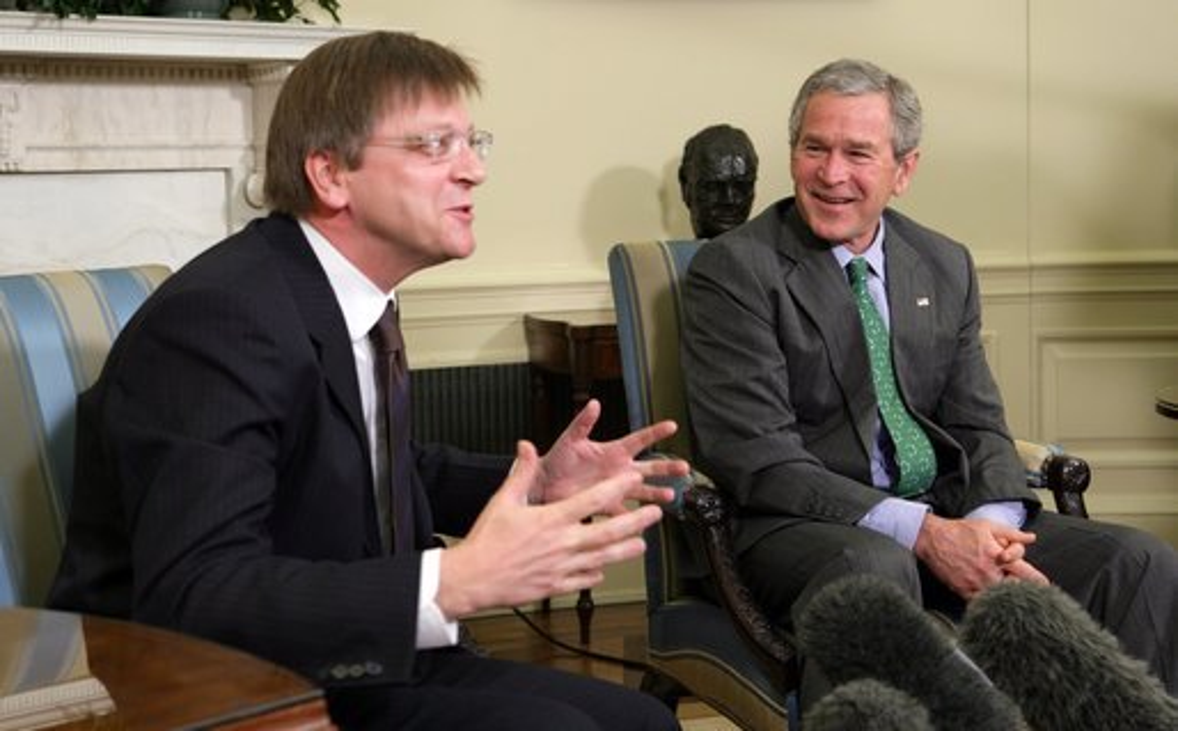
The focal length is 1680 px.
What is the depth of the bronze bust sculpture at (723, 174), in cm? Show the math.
Endpoints: (717, 124), (716, 236)
True size ≈ 25.7 cm
Size in pixels = √((717 − 716)² + (236 − 124)²) = 112 px
Depth = focal length × true size / size in pixels = 1680 × 25.7 / 112 = 385.5 cm
